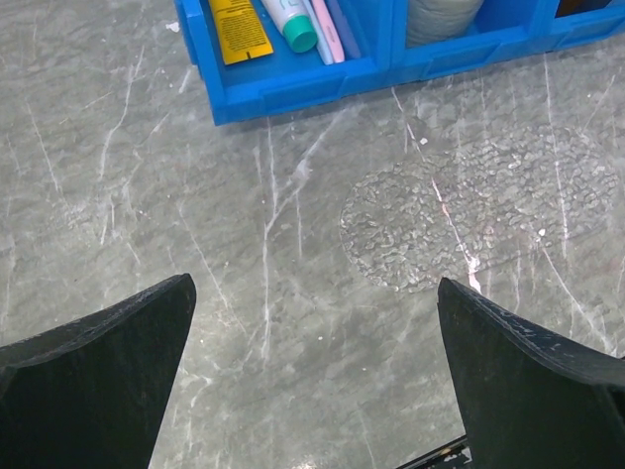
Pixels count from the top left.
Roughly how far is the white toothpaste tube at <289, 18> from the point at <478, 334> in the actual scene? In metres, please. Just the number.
0.362
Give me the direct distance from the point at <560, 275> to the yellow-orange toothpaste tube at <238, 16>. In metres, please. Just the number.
0.385
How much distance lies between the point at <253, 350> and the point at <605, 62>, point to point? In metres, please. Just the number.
0.482
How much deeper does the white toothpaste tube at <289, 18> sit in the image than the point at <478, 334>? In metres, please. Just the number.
0.281
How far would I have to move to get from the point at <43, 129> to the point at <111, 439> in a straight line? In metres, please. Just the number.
0.355
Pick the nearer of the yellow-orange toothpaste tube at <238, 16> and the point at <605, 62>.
yellow-orange toothpaste tube at <238, 16>
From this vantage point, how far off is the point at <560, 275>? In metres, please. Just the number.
0.391
